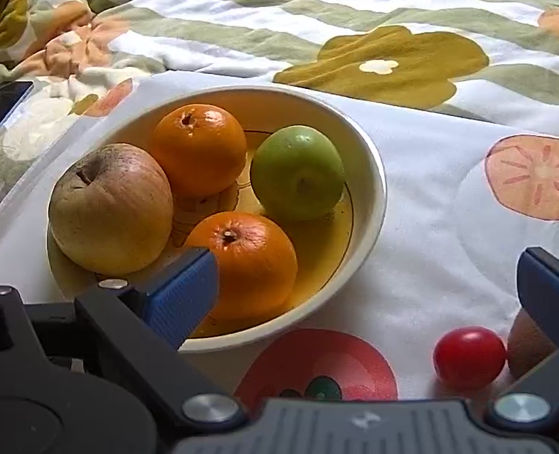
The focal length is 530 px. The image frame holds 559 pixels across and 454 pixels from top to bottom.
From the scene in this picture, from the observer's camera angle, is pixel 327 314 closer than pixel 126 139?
Yes

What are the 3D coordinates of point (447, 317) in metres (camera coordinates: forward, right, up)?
(0.262, 0.085, -0.048)

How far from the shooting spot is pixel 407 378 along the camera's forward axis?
0.805 feet

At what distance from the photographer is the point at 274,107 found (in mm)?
351

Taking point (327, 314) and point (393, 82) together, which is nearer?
point (327, 314)

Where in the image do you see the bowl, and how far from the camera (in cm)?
(368, 189), 28.9 cm

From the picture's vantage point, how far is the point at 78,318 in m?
0.091

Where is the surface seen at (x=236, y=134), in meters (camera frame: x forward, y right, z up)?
(0.315, -0.026, 0.054)

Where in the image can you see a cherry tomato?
(469, 356)

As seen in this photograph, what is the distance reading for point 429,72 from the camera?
0.676 metres

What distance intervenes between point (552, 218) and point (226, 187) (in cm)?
19.8

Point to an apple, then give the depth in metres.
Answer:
[112,206], 0.258 metres

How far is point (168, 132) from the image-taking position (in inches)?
12.18

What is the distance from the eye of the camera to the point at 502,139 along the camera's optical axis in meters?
0.340

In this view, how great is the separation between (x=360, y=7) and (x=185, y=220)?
2.236 feet

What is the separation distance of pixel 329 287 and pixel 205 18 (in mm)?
790

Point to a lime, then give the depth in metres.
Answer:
(298, 173), 0.280 metres

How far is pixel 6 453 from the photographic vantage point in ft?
0.171

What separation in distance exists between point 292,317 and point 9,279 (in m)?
0.200

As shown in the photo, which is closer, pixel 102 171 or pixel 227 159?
pixel 102 171

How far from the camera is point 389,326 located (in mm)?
265

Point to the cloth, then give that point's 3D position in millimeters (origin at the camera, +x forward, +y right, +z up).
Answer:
(442, 210), at (308, 97, 9)

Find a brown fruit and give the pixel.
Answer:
(527, 339)
